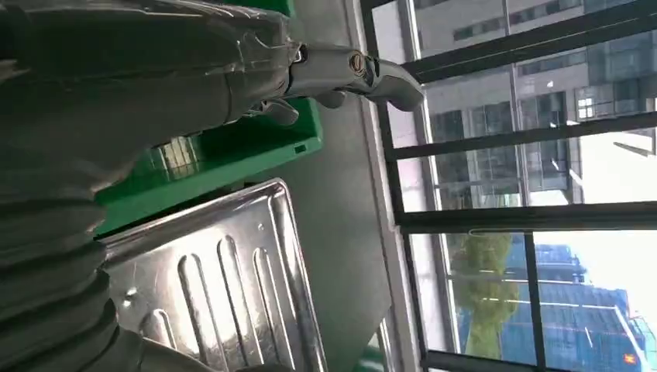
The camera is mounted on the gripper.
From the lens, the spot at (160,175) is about 26 cm away.
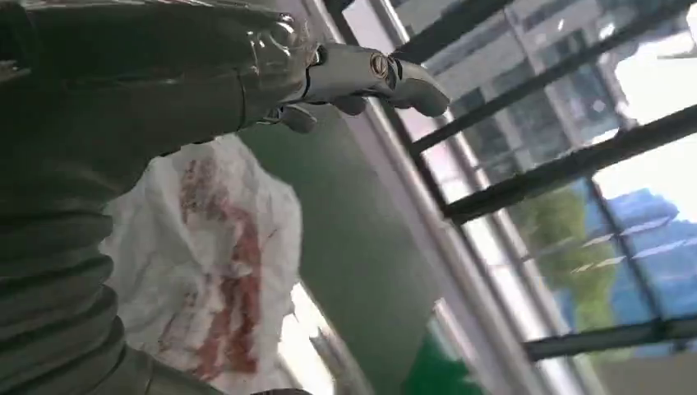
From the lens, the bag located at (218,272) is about 30 cm away.
